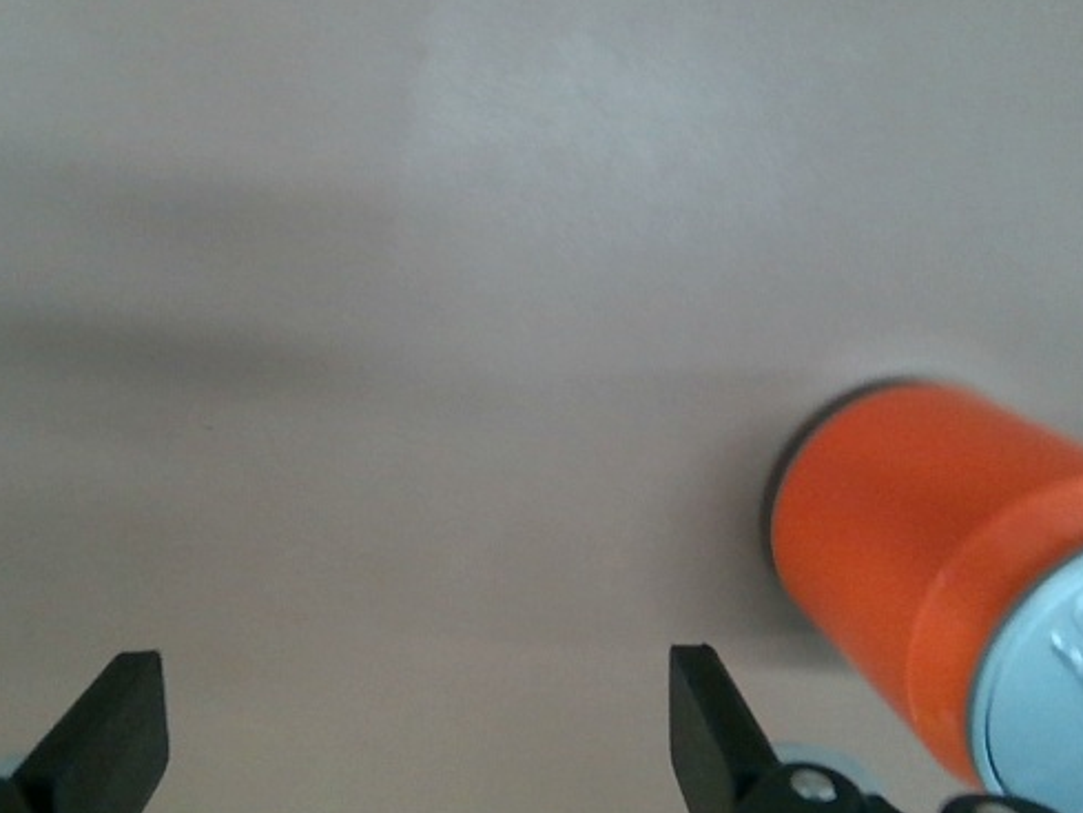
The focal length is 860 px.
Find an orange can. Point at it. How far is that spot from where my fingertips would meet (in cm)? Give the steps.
Where the fingertips would meet: pixel (418, 658), depth: about 16.4 cm
Orange can: pixel (988, 563), depth: about 38.2 cm
Ahead = object depth - fingertip depth = 38.2 - 16.4 = 21.8 cm
Right of the fingertips: about 24.2 cm
Down from the fingertips: about 3.8 cm
Straight-line distance = sqrt(ahead^2 + right^2 + down^2) = sqrt(21.8^2 + 24.2^2 + 3.8^2) = 32.8 cm
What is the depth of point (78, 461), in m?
0.526
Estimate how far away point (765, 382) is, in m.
0.547
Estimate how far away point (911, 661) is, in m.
0.407
